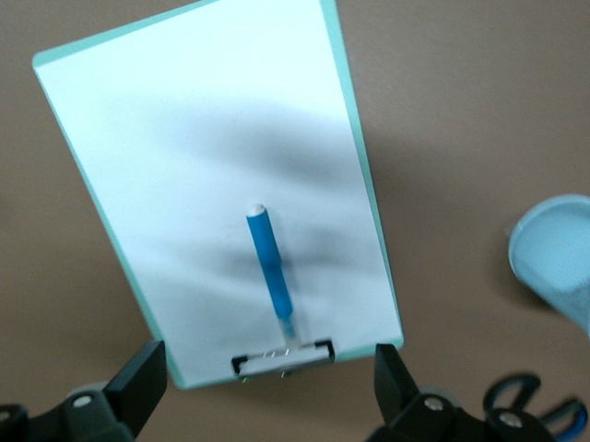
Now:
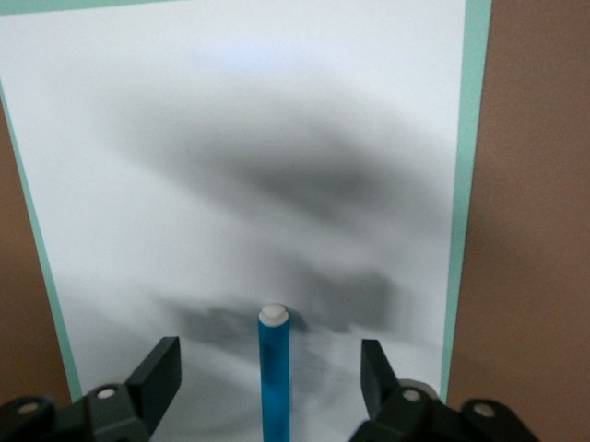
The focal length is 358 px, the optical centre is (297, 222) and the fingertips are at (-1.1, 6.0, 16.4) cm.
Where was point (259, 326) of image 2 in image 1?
[247, 219]
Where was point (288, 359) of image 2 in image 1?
[271, 231]
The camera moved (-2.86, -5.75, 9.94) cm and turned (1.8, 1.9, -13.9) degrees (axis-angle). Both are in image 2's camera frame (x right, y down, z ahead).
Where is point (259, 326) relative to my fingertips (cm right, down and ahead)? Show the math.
Match in image 1: (247, 219)
Lens distortion: small
Corrected for the turn = (247, 219) rotated by (-1.8, -1.9, 13.9) degrees = (236, 217)
Parallax in y = 217 - 326 = -109 px
Pixels from centre = 217 - 222 = -5 px
Depth = (focal length * move down - pixels from centre * move ahead) / parallax = (358 * (-5.75) - (-5) * 9.94) / (-109) = (-2058.5 - (-49.7)) / (-109) = -2008.8 / (-109) = 18.4 cm
Right of the camera = (x - centre x) * depth / focal length = (259 - 297) * 18.4 / 358 = -2.0 cm
Down from the camera = (y - centre y) * depth / focal length = (326 - 222) * 18.4 / 358 = 5.3 cm
Offset = (right, down, depth) - fingertips = (-2.0, 5.3, 18.4) - (-1.1, 6.0, 16.4) = (-0.9, -0.7, 2.0) cm
Between the fingers? no
